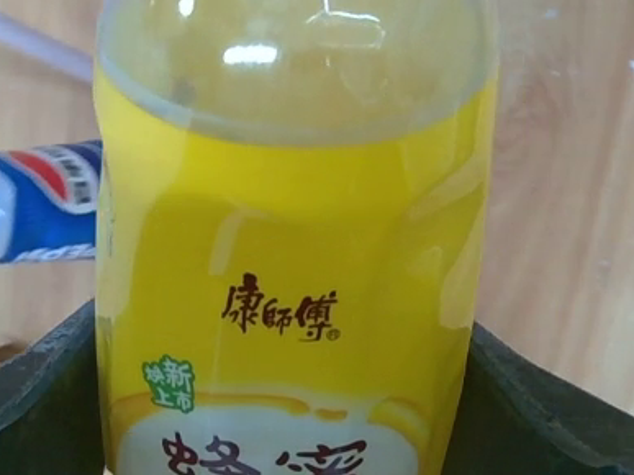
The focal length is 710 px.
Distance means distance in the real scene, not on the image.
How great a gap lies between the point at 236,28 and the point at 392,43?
0.053 feet

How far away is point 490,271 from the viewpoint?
12.71 inches

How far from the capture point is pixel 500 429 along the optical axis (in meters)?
0.10

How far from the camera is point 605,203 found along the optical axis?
29.8 cm

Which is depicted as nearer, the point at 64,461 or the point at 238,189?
the point at 238,189

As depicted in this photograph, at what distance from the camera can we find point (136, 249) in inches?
3.31

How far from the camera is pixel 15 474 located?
0.257 feet

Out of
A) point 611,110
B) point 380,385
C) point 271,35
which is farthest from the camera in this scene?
point 611,110

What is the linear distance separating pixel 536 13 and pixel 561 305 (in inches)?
4.93

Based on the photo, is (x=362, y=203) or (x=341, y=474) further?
(x=341, y=474)

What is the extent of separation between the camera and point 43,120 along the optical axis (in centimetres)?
45.8

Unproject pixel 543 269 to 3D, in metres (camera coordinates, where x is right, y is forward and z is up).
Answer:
(0.098, 0.312, -0.014)

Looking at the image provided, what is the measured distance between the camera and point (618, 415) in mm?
90

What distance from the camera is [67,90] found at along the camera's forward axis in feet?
1.46

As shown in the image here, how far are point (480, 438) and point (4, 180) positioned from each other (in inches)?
8.99

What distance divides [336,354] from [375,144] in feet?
0.09

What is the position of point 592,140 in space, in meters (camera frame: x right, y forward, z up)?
(0.114, 0.298, 0.040)

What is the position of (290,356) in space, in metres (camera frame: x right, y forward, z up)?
(-0.003, 0.084, -0.014)

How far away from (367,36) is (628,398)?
0.27 meters

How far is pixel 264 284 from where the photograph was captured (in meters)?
0.08

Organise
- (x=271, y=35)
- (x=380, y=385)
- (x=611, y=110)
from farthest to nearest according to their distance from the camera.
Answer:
(x=611, y=110), (x=380, y=385), (x=271, y=35)

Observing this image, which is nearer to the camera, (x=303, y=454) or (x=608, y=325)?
(x=303, y=454)
